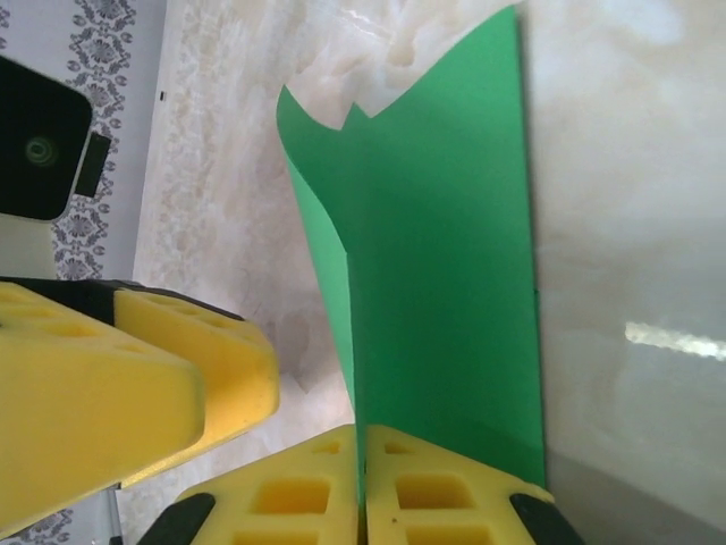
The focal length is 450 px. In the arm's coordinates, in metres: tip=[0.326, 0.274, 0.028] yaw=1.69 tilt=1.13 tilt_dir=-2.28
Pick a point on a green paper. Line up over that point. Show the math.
Green paper: pixel (414, 199)
Where the gripper would land: (366, 446)
Offset right in the image ≈ 0.005 m
Offset up in the image ≈ 0.058 m
Image right, in the arm's axes = (cos(yaw), sin(yaw)) = (cos(1.69), sin(1.69)) = (-0.119, 0.993)
Image up, in the arm's axes = (-sin(yaw), cos(yaw)) = (-0.993, -0.119)
Move = offset right · image right + offset up · image up = 0.005 · (-0.119, 0.993) + 0.058 · (-0.993, -0.119) = (-0.058, -0.002) m
Goal = tip + move = (0.326, 0.274) + (-0.058, -0.002) = (0.268, 0.272) m
Length of the move = √((-0.058)² + (-0.002)²) = 0.058 m
Lined up to begin with (within 0.02 m)? 0.058 ≥ 0.02, so no
